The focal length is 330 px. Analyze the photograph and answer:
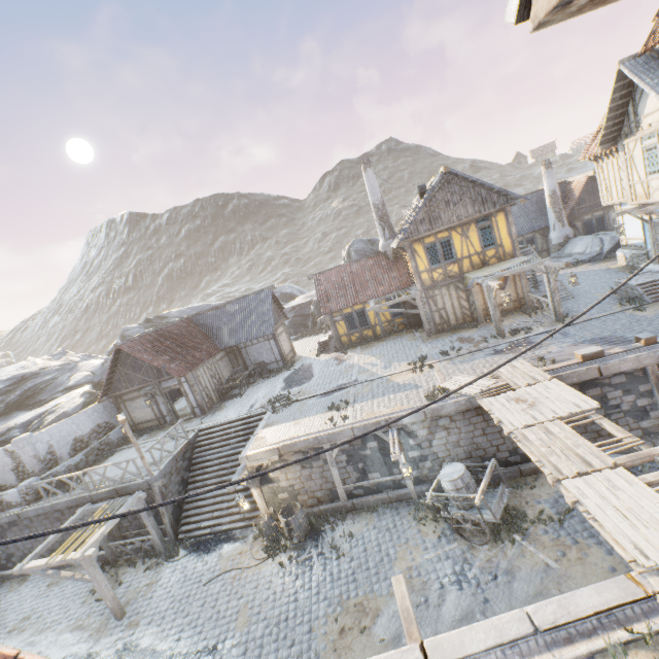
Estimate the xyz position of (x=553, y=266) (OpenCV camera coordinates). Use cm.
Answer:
(1006, -284, 1480)

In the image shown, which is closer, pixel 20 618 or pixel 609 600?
pixel 609 600

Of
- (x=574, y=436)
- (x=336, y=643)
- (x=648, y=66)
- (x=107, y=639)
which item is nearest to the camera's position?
(x=574, y=436)

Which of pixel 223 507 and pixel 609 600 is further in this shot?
pixel 223 507

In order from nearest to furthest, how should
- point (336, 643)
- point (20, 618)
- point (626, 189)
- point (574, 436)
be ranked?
point (574, 436) < point (336, 643) < point (20, 618) < point (626, 189)

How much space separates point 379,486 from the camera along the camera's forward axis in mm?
13180

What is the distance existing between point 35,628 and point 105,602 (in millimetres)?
4248

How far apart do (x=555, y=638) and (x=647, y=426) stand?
10.0 meters

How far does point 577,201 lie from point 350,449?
2773 centimetres

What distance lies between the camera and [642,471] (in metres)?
10.7

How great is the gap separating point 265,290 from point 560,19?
24790 millimetres

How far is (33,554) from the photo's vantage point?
12477 mm

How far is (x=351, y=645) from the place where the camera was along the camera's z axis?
8.78 m

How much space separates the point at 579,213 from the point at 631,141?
1368 cm

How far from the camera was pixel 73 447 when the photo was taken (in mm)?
18922

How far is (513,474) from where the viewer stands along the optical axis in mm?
12070

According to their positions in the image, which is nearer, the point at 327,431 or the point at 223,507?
the point at 327,431

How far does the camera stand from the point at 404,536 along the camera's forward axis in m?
11.4

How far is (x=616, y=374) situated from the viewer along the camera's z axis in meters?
11.4

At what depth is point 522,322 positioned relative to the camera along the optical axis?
57.0ft

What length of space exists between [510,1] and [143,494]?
1772 cm

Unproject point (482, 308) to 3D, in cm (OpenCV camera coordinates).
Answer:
(911, -126, 1964)

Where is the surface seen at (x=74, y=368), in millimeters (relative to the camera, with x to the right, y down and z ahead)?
(-24581, 3724, 31781)
